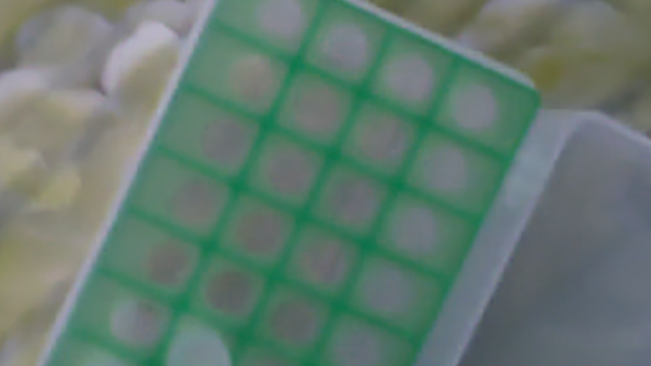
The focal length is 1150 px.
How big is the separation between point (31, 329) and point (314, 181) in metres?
0.174

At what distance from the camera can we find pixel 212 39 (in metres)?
0.277

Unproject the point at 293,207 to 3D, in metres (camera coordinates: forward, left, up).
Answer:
(0.283, 0.008, -0.006)

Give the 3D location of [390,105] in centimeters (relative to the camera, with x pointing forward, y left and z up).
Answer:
(28.4, -1.6, 1.9)

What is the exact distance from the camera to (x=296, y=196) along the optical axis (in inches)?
11.15

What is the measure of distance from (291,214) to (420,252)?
0.034 meters

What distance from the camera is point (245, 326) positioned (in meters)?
0.284

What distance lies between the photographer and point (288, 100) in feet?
0.921

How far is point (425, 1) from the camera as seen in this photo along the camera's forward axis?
0.420 metres

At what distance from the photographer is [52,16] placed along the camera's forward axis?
0.404m

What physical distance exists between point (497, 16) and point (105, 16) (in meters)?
0.141

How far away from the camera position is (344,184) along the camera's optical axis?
0.284 m

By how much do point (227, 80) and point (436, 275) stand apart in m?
0.071

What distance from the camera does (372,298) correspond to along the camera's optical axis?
288 millimetres

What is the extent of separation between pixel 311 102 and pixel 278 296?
4.9 centimetres

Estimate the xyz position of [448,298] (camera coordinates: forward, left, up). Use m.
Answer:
(0.300, -0.032, -0.030)

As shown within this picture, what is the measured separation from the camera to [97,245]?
277 mm
